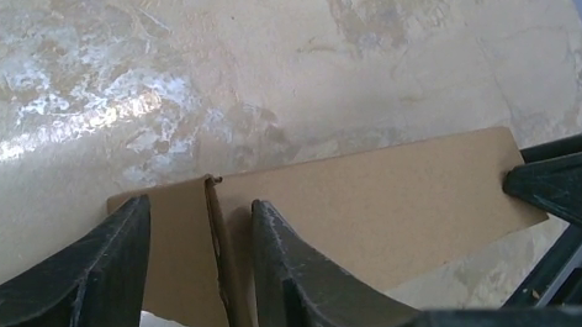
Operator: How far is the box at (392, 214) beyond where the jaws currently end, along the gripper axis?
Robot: 1.7 cm
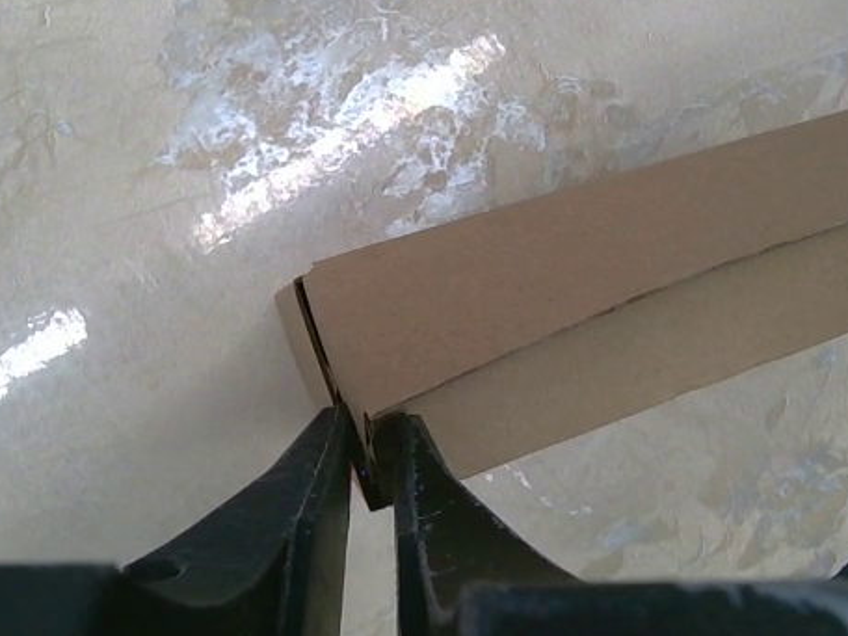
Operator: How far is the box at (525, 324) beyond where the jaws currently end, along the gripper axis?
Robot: 0.8 cm
